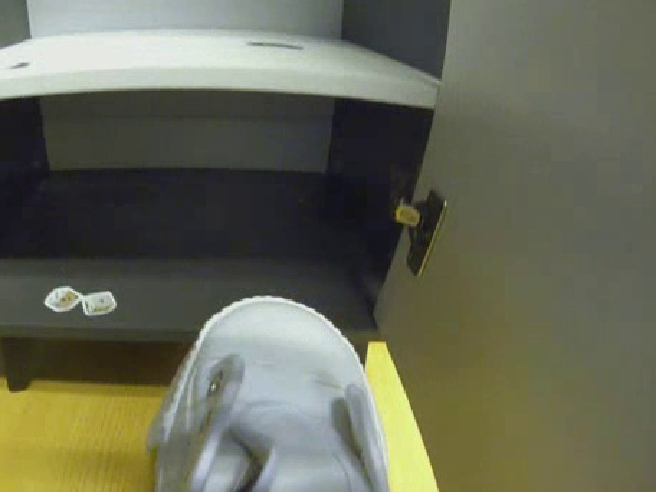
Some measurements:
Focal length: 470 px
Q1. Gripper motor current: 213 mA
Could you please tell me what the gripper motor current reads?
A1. The gripper motor current reads 213 mA.

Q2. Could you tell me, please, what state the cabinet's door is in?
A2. It is open.

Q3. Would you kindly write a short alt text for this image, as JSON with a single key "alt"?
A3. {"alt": "Wrist-camera view of a dark cabinet with a pale shelf, on a yellow surface"}

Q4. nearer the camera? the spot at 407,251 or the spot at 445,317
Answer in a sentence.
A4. I'd say the spot at 445,317.

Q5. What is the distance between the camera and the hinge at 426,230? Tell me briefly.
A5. About 29.9 cm.

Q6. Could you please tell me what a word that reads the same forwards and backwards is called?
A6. A word that reads the same in both directions is called a palindrome.

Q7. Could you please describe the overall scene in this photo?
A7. A dark cabinet with a pale shelf stands on a yellow, wood-like surface, with a large grey panel on the right. At the bottom of the view, a pale, rounded object with a ridged rim sits among grey, finger-like parts. A small pair of white stickers is on the front edge of the cabinet.

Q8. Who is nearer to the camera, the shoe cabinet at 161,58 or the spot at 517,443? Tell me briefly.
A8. The spot at 517,443, I think.

